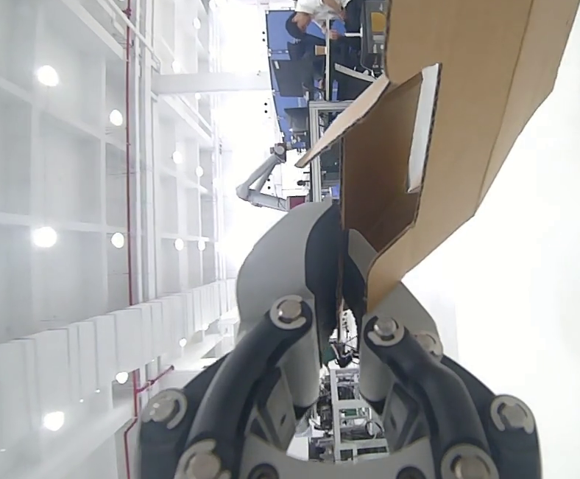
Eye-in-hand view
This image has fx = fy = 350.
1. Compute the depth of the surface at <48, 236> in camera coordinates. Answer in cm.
479.4
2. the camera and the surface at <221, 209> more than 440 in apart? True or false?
false
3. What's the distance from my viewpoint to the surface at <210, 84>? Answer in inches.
259.4
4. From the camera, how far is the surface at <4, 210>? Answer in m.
4.447
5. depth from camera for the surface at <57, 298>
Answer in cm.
495.8
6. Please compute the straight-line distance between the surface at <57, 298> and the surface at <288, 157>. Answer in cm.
360.7
